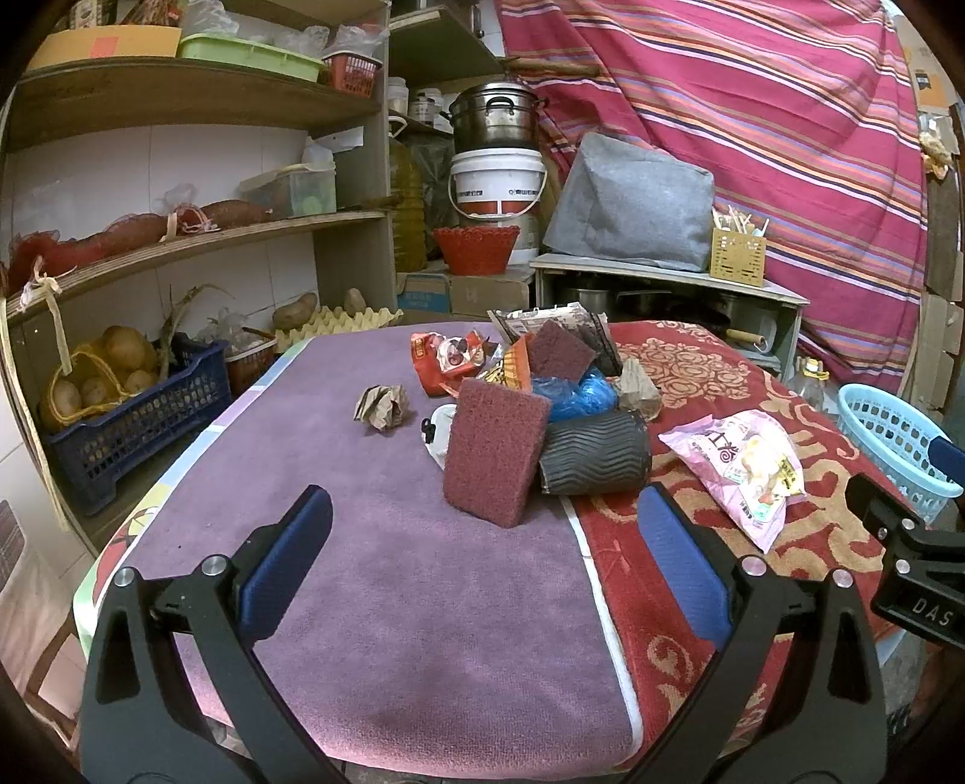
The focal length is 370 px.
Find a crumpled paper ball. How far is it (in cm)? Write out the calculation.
Pixel: (380, 406)
Opposite edges: (361, 396), (404, 414)
Apparent span = √((404 − 361)² + (414 − 396)²) = 47 px
Real span ≈ 4.3 cm
Depth = focal length × real span / apparent span = 370 × 4.3 / 47 = 33.9 cm
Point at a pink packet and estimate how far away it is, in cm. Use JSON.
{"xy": [745, 477], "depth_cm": 19.5}
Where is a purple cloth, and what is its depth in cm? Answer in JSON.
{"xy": [362, 543], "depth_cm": 21.0}
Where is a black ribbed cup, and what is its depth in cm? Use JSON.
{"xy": [594, 454], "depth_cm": 21.8}
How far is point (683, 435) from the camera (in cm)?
23.6
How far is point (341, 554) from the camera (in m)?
0.201
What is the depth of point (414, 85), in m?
1.069
